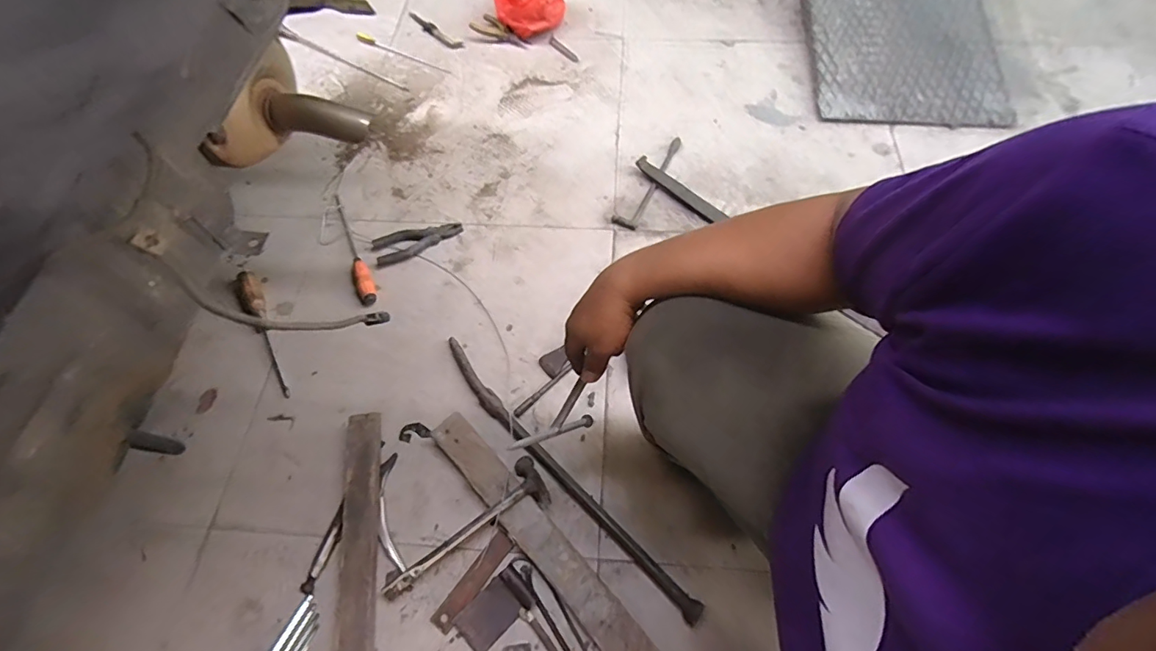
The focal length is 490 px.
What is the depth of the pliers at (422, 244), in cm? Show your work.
Edge pixels: (376, 258), (463, 229)
Physical size across the line of sight ≈ 18.4 cm
Size in pixels = √((463 - 376)² + (258 - 229)²) = 92 px
Distance = focal length × physical size / size in pixels = 490 × 18.4 / 92 = 98.0 cm
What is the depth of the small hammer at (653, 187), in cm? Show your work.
Edge pixels: (681, 140), (615, 224)
Physical size across the line of sight ≈ 22.3 cm
Size in pixels = √((681 - 615)² + (224 - 140)²) = 107 px
Distance = focal length × physical size / size in pixels = 490 × 22.3 / 107 = 102.1 cm
